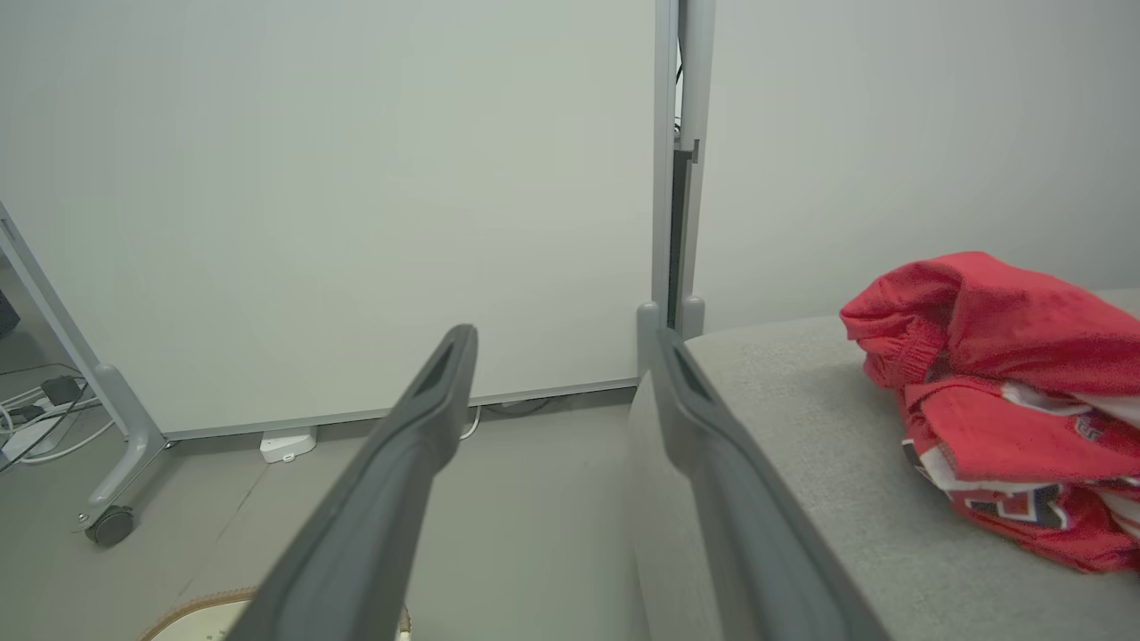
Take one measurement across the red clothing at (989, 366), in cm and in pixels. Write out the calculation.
True size ≈ 15.4 cm
Opposite edges: (989, 255), (989, 531)
Size in pixels = 531 − 255 = 276 px
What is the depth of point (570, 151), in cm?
61.8
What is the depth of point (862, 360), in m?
0.37
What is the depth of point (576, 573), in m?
0.60
